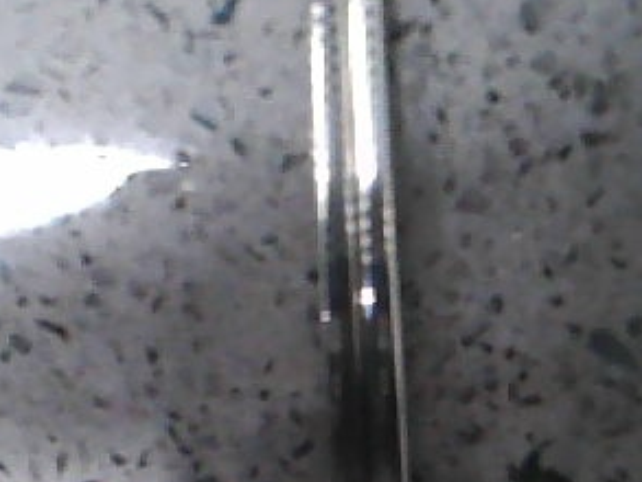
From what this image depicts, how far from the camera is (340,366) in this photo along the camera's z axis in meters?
0.12

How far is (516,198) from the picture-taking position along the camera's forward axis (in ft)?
0.39

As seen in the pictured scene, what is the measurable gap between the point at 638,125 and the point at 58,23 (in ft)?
0.20

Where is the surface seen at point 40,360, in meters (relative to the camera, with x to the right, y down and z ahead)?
(-0.032, 0.014, 0.125)

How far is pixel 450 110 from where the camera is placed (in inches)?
4.57

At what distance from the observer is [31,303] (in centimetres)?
12.3

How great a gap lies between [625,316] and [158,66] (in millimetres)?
59

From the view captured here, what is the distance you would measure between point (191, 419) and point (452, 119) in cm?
4.6

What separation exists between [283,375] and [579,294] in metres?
0.04

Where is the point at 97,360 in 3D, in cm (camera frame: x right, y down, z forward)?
(-2.6, 1.4, 12.5)

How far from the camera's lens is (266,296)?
0.12 metres

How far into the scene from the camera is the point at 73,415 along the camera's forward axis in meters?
0.13

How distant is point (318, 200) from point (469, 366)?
27mm

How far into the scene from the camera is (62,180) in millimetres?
118

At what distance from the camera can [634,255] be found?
0.12 metres

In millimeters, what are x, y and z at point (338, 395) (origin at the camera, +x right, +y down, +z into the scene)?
(2, 18, 125)

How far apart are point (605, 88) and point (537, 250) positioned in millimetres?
19

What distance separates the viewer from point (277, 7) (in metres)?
0.11
